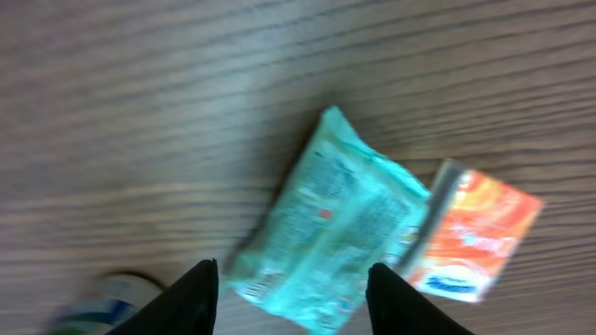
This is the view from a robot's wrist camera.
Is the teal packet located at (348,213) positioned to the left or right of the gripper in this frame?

right

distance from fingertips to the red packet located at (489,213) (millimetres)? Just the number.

123

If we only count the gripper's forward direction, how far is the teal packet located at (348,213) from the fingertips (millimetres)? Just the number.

61

